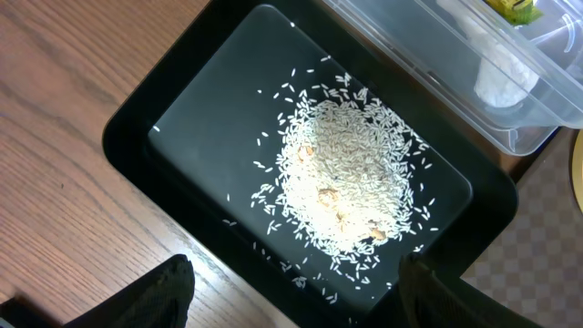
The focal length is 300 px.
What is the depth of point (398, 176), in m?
0.251
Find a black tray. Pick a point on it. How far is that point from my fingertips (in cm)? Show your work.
Where the fingertips would meet: pixel (290, 269), depth ≈ 9.5 cm
Black tray: pixel (185, 159), depth ≈ 25.3 cm
Ahead = object depth - fingertip depth = 25.3 - 9.5 = 15.8 cm
Right of the fingertips ≈ -9.2 cm
Down from the fingertips ≈ -3.8 cm
Total distance = √(ahead² + right² + down²) = √(15.8² + (-9.2)² + (-3.8)²) = 18.7 cm
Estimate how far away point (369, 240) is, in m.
0.254
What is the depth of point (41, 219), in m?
0.258
